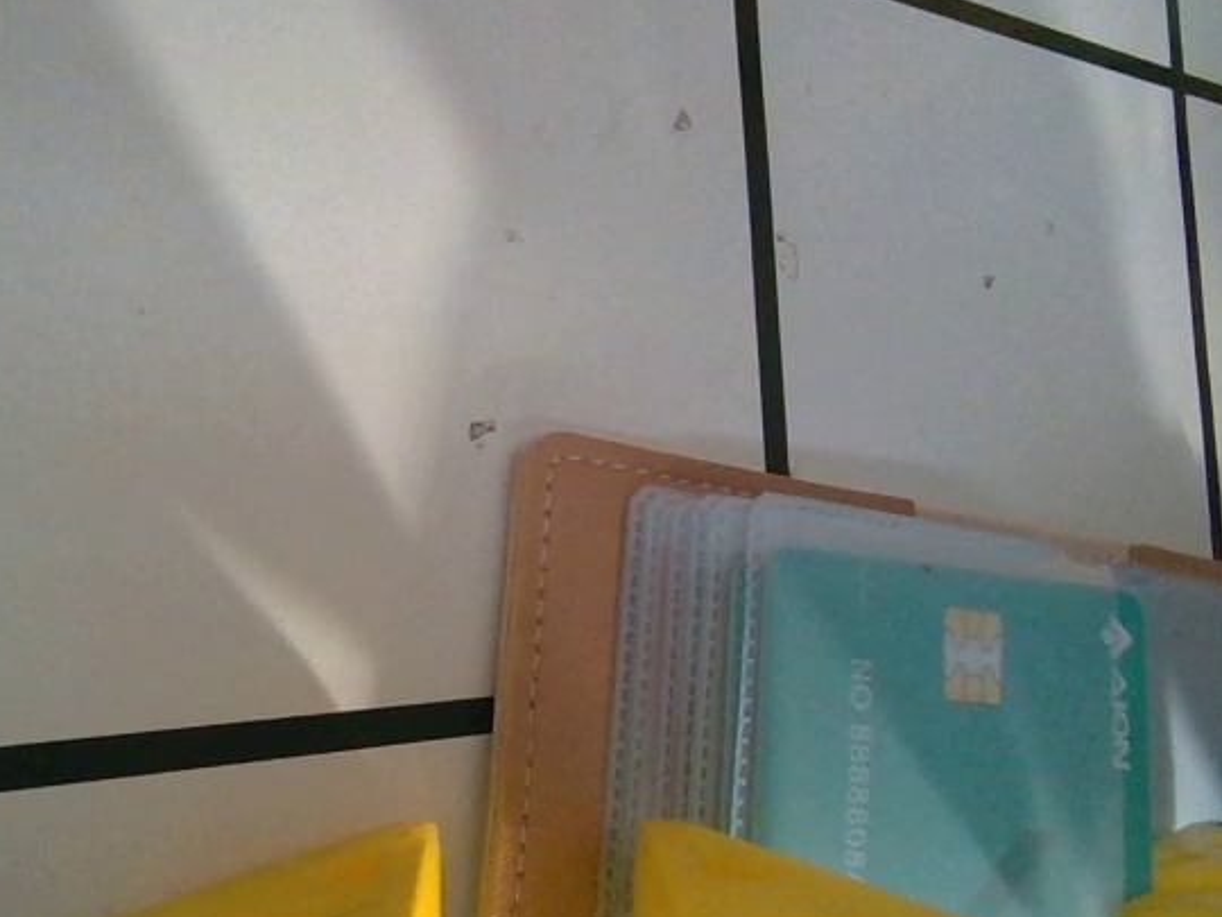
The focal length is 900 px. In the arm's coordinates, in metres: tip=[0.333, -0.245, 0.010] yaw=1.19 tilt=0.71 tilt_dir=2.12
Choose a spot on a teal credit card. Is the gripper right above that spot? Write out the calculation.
Teal credit card: at (933, 714)
Spot straight below the gripper: (528, 860)
Error right in the picture: about 0.045 m
Error up in the picture: about 0.015 m
Picture right, in the arm's axes = (cos(yaw), sin(yaw)) = (cos(1.19), sin(1.19)) = (0.372, 0.928)
Picture up, in the arm's axes = (-sin(yaw), cos(yaw)) = (-0.928, 0.372)
Move = error right * picture right + error up * picture up = 0.045 * (0.372, 0.928) + 0.015 * (-0.928, 0.372) = (0.003, 0.047) m
Target = tip + move = (0.333, -0.245) + (0.003, 0.047) = (0.336, -0.198) m
Distance to move = sqrt(0.003^2 + 0.047^2) = 0.047 m
Lined up (within 0.02 m)? 0.047 >= 0.02, so no
